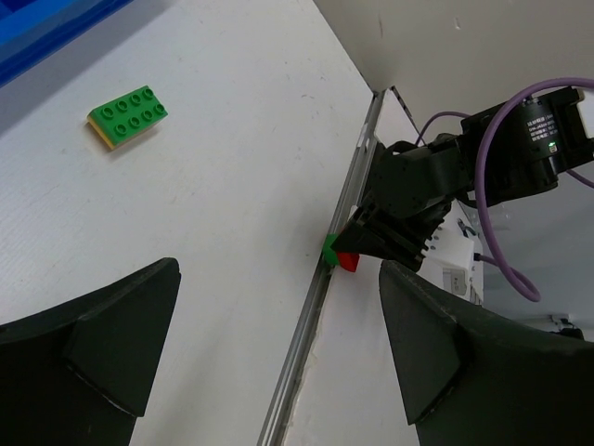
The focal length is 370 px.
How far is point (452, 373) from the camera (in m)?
0.082
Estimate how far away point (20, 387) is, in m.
0.064
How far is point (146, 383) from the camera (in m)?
0.119
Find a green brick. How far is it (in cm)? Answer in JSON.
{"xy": [136, 111], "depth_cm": 32.2}
